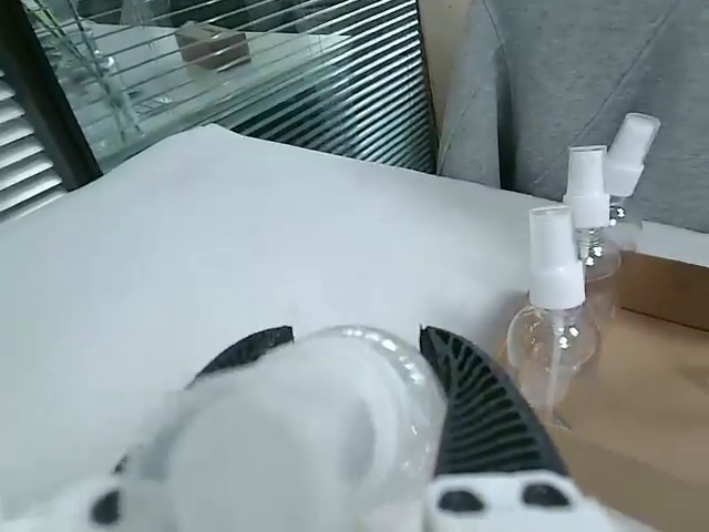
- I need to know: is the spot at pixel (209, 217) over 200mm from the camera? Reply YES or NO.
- YES
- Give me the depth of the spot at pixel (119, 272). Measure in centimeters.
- Estimated at 46.8cm.
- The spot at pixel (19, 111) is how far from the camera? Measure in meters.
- Close to 0.557m.
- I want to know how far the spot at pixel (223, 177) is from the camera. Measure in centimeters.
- It's 59.9cm away.
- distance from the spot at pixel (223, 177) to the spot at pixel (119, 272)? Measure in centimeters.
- The distance is about 18.2cm.
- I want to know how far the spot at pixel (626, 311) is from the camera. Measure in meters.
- 0.366m from the camera.
